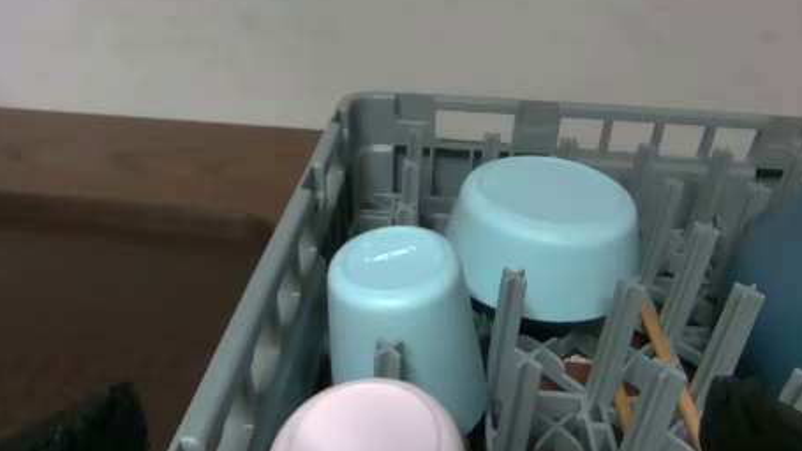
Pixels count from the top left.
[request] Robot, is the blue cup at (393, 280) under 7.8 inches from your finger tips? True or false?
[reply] true
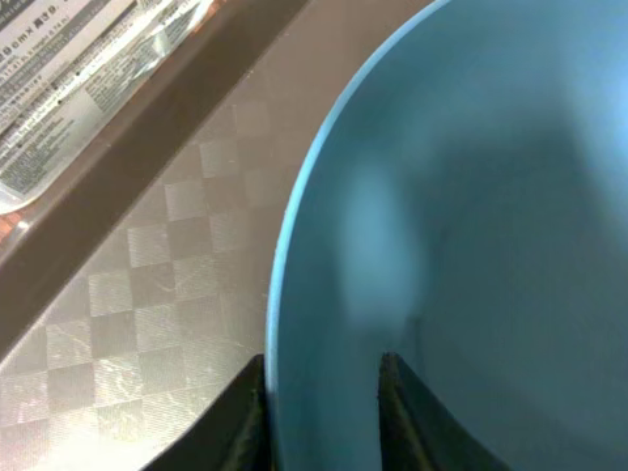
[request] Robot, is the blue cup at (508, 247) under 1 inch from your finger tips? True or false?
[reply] false
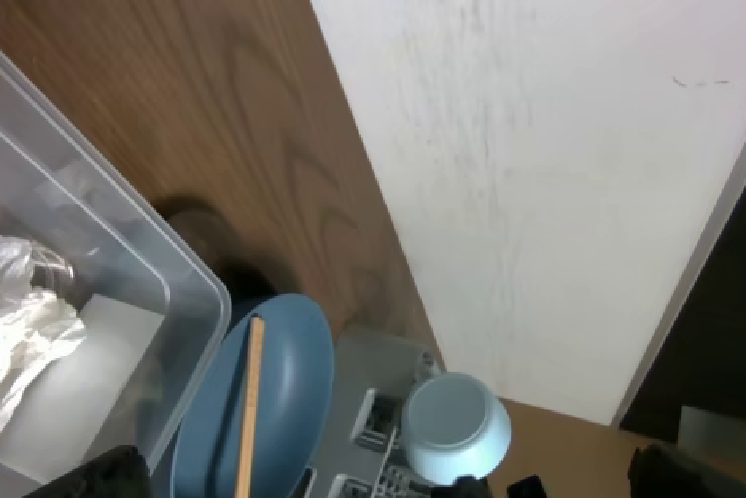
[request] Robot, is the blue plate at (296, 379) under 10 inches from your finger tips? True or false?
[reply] false
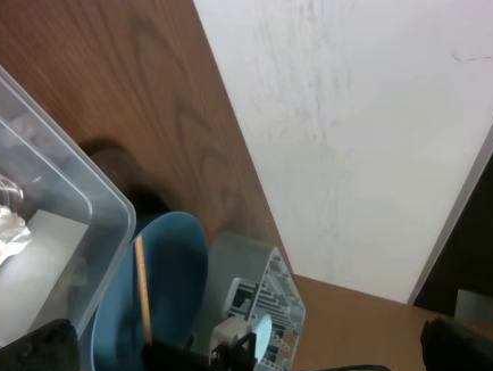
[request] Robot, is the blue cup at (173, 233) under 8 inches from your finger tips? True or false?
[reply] false
